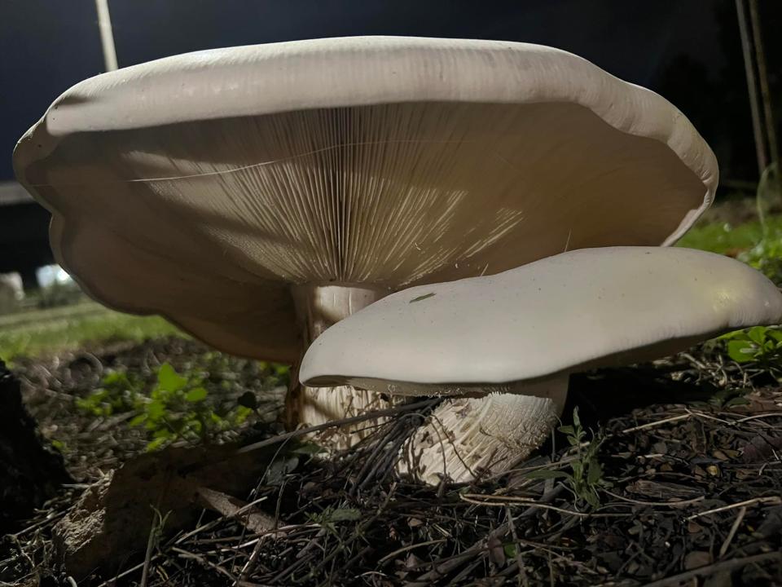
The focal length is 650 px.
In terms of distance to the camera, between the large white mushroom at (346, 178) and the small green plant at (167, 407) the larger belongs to the small green plant.
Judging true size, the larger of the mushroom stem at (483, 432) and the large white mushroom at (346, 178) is the large white mushroom.
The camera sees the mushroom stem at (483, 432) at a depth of 217 mm.
